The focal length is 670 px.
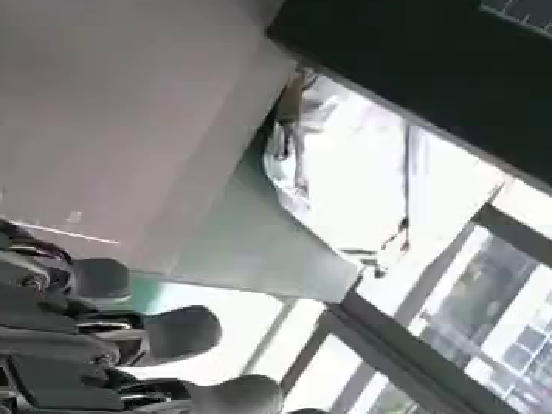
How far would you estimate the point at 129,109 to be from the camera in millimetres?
289

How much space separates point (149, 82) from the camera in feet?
0.952

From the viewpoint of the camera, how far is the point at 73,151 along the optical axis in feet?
0.903

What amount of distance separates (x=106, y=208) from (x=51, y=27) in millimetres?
104

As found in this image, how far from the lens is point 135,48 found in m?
0.272

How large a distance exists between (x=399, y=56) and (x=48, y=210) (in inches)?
6.68

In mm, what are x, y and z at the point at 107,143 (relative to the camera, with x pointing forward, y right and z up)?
(289, -75, 28)

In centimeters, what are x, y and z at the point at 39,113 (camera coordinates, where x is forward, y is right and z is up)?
(25.0, -9.2, 3.6)

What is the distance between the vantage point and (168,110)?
0.311 metres

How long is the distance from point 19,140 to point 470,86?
0.610 ft

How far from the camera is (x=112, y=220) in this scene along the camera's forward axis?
12.67 inches

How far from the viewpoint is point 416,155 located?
1.538ft

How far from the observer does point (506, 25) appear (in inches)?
11.28

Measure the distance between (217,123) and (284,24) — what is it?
0.061 m

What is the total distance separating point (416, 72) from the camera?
0.301 metres

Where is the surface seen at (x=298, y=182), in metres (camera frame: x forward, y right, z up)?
(0.420, 0.012, 0.016)
